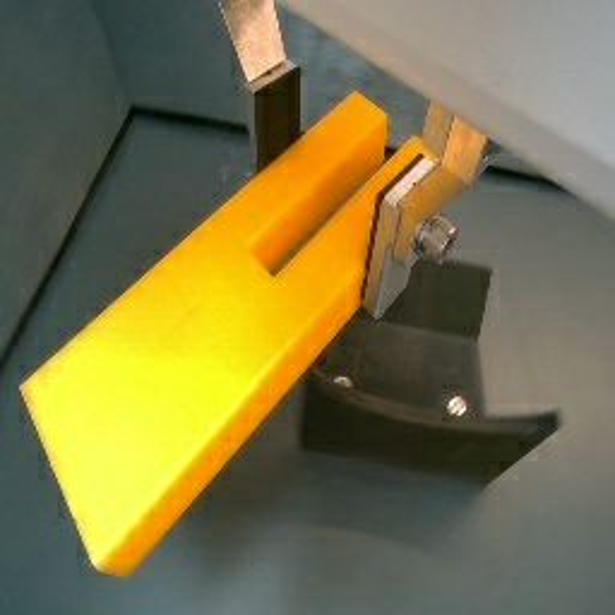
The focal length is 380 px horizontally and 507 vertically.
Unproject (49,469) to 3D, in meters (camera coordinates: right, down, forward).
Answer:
(-0.155, 0.074, 0.229)

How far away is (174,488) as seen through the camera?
0.342 feet

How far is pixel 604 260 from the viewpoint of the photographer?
1.048 ft

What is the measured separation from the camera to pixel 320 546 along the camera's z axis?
21.8cm

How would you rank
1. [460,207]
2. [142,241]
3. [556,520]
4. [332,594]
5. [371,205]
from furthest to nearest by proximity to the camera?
[460,207], [142,241], [556,520], [332,594], [371,205]

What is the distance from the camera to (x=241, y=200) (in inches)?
5.74

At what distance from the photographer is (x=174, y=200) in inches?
12.96

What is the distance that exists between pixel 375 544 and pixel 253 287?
0.15m

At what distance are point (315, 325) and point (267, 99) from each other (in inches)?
2.69

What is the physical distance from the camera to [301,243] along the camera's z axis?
0.16 metres

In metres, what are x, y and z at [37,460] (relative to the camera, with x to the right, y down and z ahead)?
(-0.164, 0.070, 0.232)

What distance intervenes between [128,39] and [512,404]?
0.41 meters

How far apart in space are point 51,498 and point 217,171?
0.23 m

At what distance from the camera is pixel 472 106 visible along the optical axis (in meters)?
0.06

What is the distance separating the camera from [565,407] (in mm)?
260

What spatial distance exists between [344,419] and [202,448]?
0.359ft

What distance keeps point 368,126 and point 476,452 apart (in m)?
0.14

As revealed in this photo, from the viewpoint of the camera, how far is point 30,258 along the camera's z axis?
0.27m

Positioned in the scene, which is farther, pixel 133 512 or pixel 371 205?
pixel 371 205

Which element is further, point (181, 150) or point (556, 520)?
point (181, 150)

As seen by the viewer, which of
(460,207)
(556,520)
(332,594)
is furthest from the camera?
(460,207)

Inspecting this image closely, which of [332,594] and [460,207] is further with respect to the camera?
[460,207]

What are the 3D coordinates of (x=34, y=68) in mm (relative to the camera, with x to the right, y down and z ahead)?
(-214, -146, 301)
